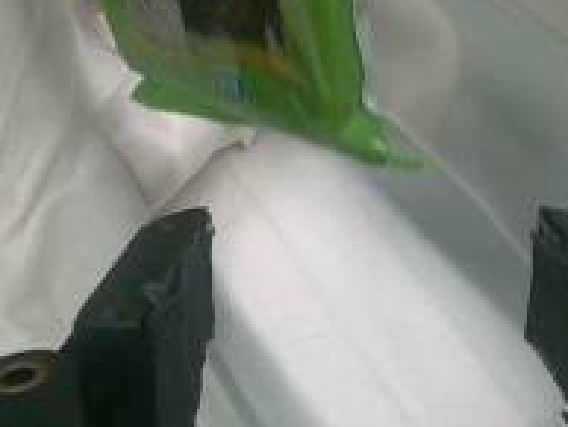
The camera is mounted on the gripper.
I want the one farther from the camera, point (145, 275) or point (545, 116).
point (545, 116)
I want the one farther from the camera, point (60, 410) or point (275, 19).
point (275, 19)
I want the one farther from the camera, point (242, 19) or point (301, 372).
point (301, 372)
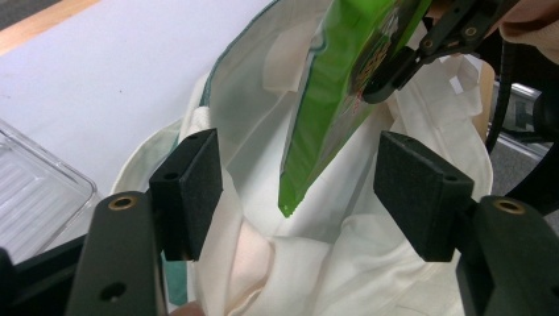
I want the one farther from the camera, point (148, 227) or point (356, 41).
point (356, 41)
I want the one farther from the camera, point (443, 30) or point (448, 192).
point (443, 30)
I want the one farther from the camera, point (414, 163) or point (442, 142).
point (442, 142)
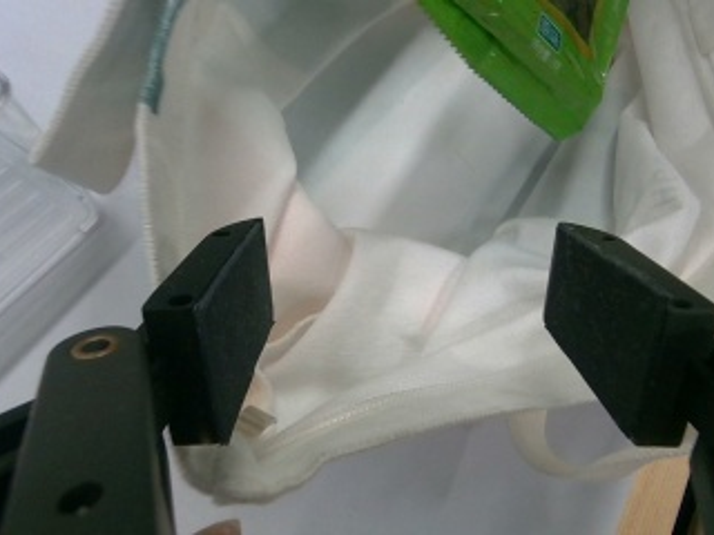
I want the one farther from the camera, point (384, 348) or point (134, 388).
point (384, 348)
I want the one farther from the camera, point (570, 177) or point (201, 172).
point (570, 177)
I want the one farther from the camera, point (134, 290) or point (614, 43).
point (134, 290)
